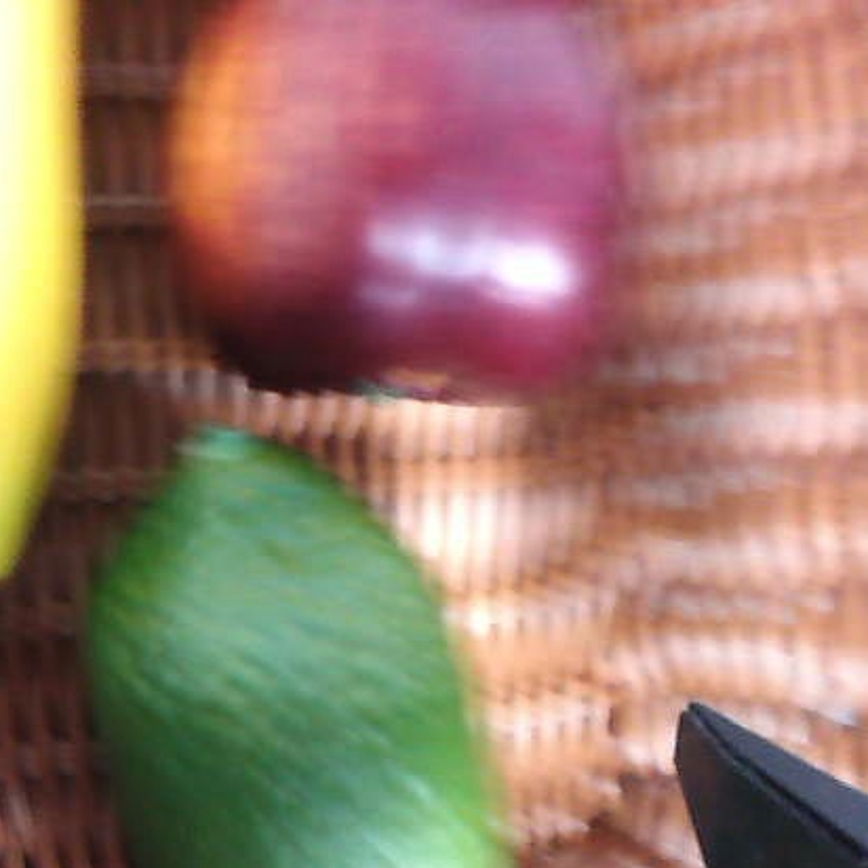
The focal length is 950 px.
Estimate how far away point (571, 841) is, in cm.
18.3
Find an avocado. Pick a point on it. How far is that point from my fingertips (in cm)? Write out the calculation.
Where the fingertips would meet: at (335, 736), depth ≈ 12.3 cm
Avocado: at (304, 780), depth ≈ 11.3 cm
Ahead = object depth - fingertip depth = 11.3 - 12.3 = -1.0 cm
Right of the fingertips ≈ -0.4 cm
Down from the fingertips ≈ 0.3 cm
Straight-line distance = √(ahead² + right² + down²) = √((-1.0)² + (-0.4)² + 0.3²) = 1.1 cm
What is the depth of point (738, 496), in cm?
16.1
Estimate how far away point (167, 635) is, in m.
0.12
